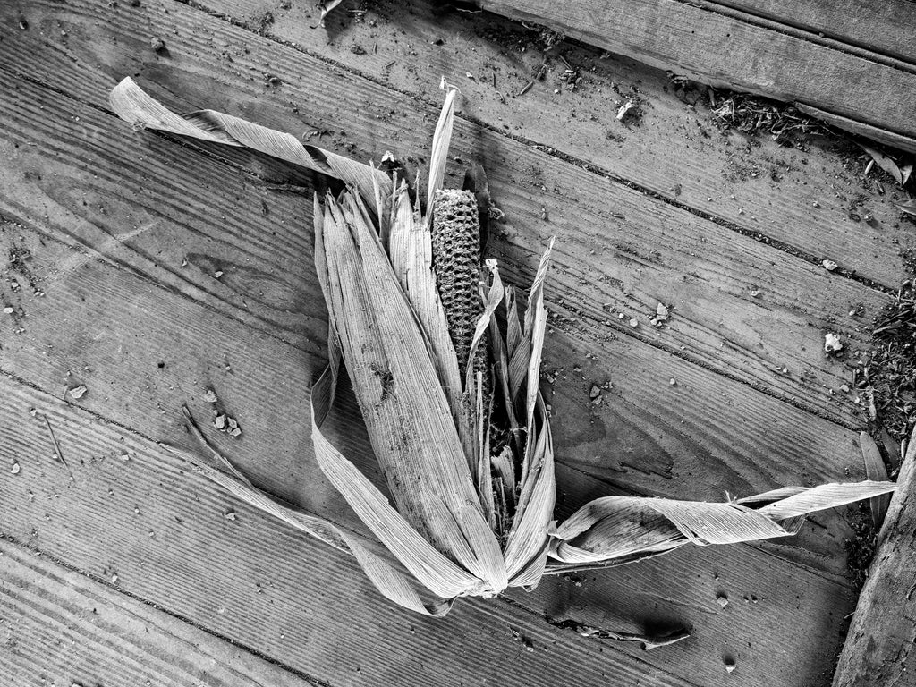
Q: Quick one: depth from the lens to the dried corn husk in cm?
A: 37.7
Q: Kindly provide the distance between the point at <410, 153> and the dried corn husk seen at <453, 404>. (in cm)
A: 14.9
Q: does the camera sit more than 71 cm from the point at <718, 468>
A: no
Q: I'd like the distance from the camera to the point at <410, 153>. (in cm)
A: 40.7
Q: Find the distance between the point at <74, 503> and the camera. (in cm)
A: 40.9
